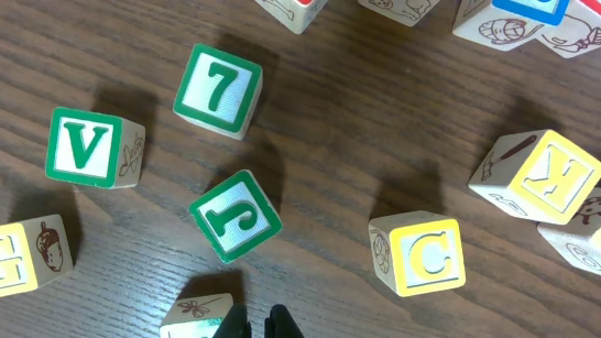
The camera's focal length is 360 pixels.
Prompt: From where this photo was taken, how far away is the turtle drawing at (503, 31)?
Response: 15.6 centimetres.

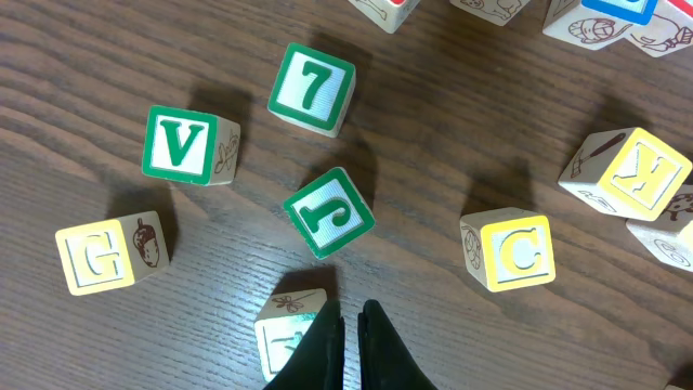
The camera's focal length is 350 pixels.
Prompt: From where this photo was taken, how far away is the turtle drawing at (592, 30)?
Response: 15.6 centimetres.

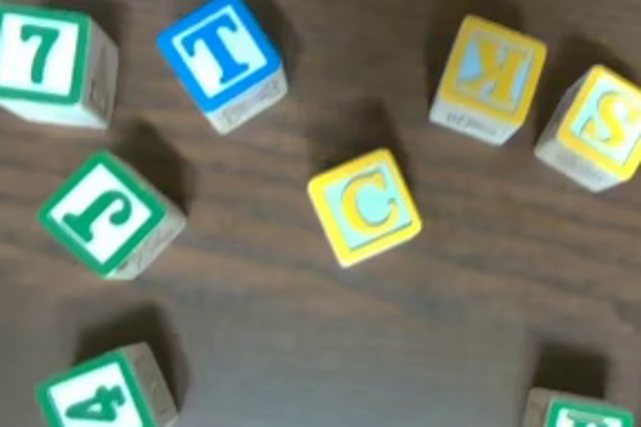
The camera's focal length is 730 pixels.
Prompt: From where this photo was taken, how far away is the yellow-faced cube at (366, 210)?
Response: 23.6 centimetres.

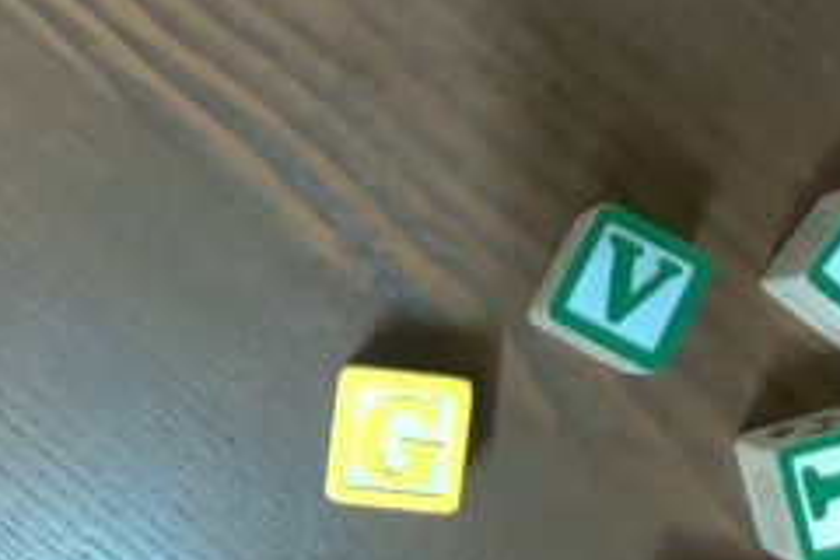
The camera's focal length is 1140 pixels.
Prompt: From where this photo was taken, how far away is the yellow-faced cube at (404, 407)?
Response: 25.4 centimetres.

